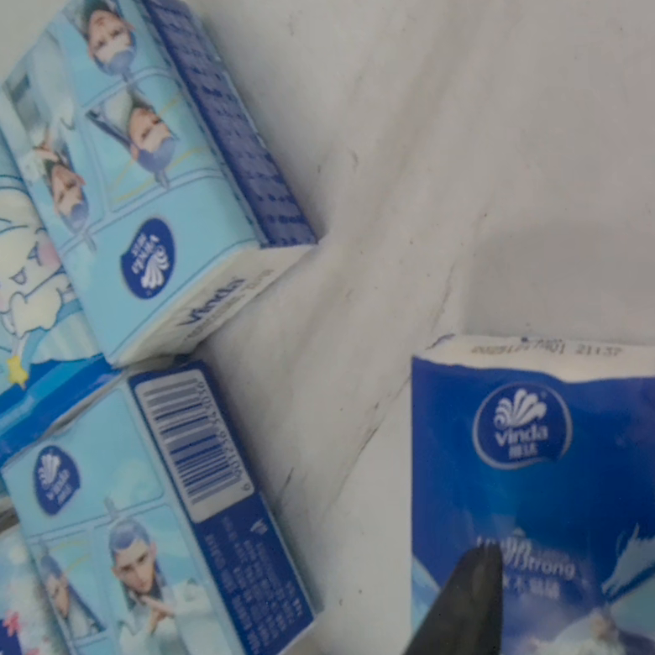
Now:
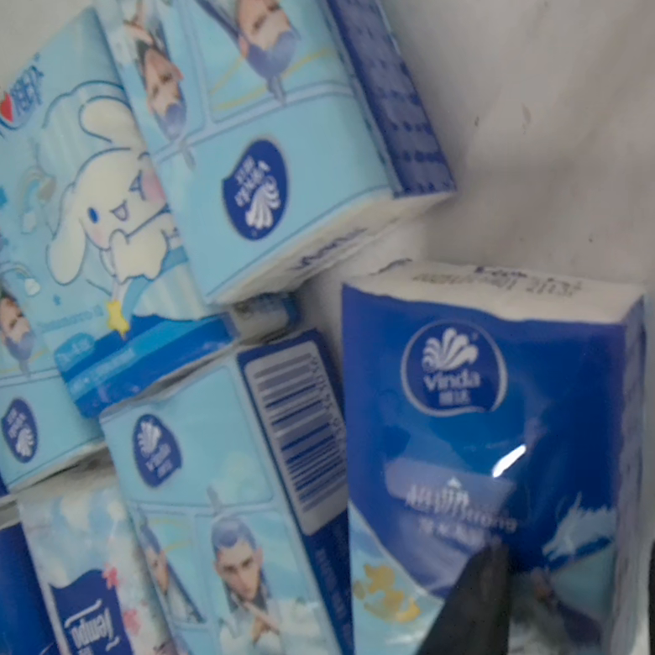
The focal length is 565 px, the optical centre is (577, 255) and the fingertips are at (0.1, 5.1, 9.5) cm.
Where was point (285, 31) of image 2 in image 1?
[167, 136]
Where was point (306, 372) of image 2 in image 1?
[193, 393]
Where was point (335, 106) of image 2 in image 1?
[209, 185]
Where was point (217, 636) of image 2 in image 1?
[117, 641]
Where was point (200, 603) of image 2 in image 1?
[100, 612]
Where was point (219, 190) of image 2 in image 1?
[118, 264]
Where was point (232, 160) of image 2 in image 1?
[128, 239]
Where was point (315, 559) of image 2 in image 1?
[204, 543]
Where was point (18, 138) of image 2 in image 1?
out of view
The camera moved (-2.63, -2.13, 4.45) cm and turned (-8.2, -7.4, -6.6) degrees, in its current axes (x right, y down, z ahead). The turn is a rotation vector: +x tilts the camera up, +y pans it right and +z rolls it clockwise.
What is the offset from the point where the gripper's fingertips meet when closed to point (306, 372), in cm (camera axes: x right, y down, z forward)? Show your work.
Same point in image 1: (193, 393)
Lens distortion: small
Without the rotation = (193, 393) rotated by (8.2, 7.4, 6.6) degrees = (290, 266)
Disparity in y = 266 − 372 = -106 px
Pixels from centre = 266 − 255 = 11 px
Depth = (focal length × move down − pixels from centre × move ahead) ÷ disparity = (565 × (-2.13) − 11 × 4.45) ÷ (-106) = (-1203.45 − 48.95) ÷ (-106) = -1252.4 ÷ (-106) = 11.8 cm
Right of the camera = (x − centre x) × depth ÷ focal length = (306 − 577) × 11.8 ÷ 565 = -5.7 cm
Down from the camera = (y − centre y) × depth ÷ focal length = (372 − 255) × 11.8 ÷ 565 = 2.4 cm
From the fingertips = (right, down, depth) − fingertips = (-5.7, 2.4, 11.8) − (0.1, 5.1, 9.5) = (-5.8, -2.7, 2.3) cm
Is that point where the fingertips would close? no
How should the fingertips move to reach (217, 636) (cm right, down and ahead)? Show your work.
Same point in image 1: (117, 641)
Lens distortion: small
Without the rotation = (117, 641) rotated by (8.2, 7.4, 6.6) degrees = (224, 464)
Disparity in y = 464 − 636 = -172 px
Pixels from centre = 464 − 255 = 209 px
Depth = (focal length × move down − pixels from centre × move ahead) ÷ disparity = (565 × (-2.13) − 209 × 4.45) ÷ (-172) = (-1203.45 − 930.05) ÷ (-172) = -2133.5 ÷ (-172) = 12.4 cm
Right of the camera ≈ -7.9 cm
Down from the camera ≈ 7.8 cm
From the fingertips = (right, down, depth) − fingertips = (-7.9, 7.8, 12.4) − (0.1, 5.1, 9.5) = (-8.0, 2.7, 2.9) cm
Is that point where the fingertips would close? no
